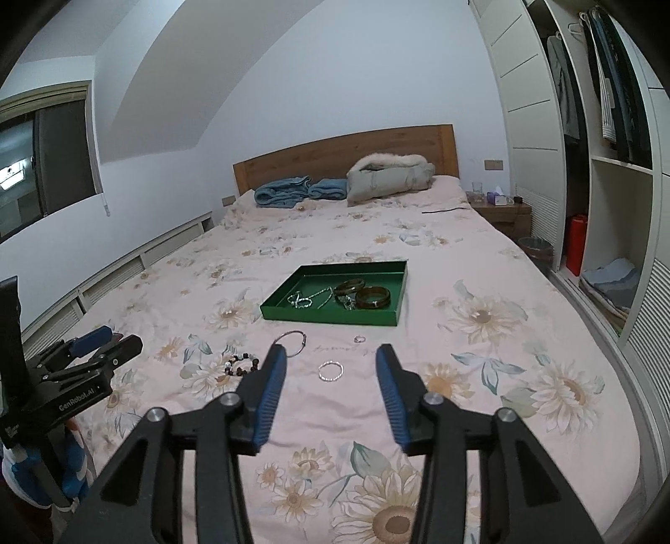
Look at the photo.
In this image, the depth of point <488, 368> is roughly 30.5 cm.
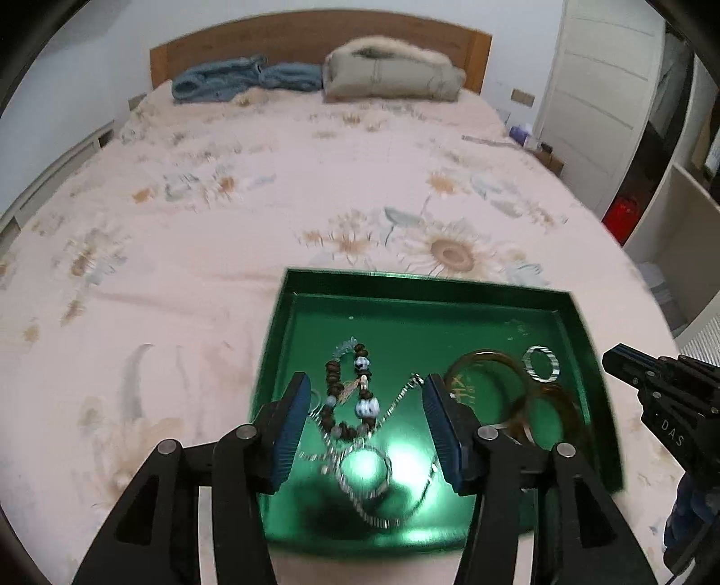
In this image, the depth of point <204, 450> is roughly 6.6 cm.
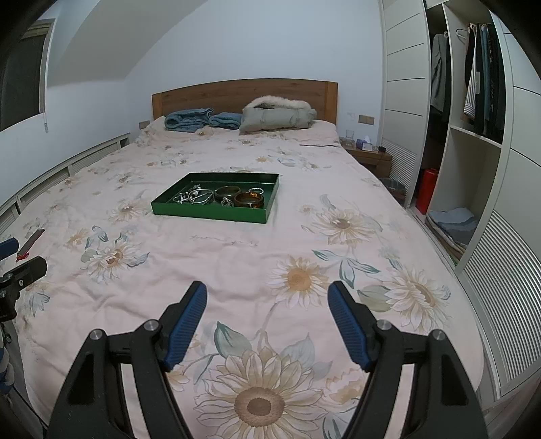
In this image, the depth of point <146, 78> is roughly 151.3 cm.
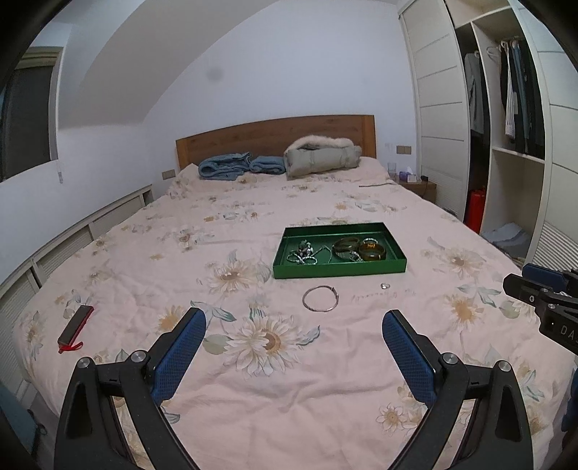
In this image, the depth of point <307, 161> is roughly 140.4 cm.
